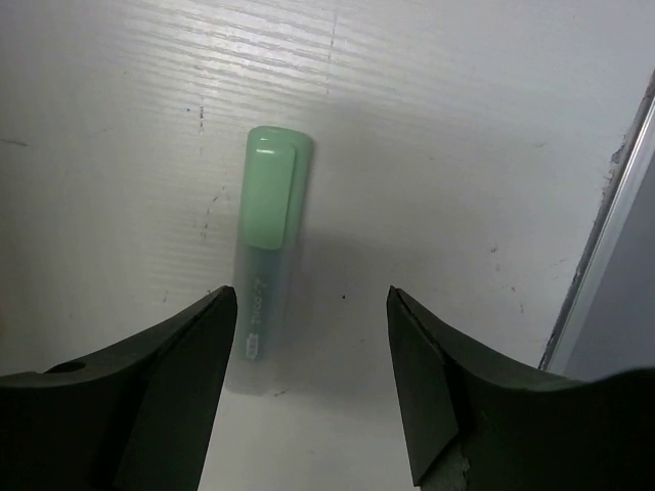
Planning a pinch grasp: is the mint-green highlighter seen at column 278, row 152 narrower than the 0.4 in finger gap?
No.
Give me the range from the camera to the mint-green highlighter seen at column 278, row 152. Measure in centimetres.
14.8 cm.
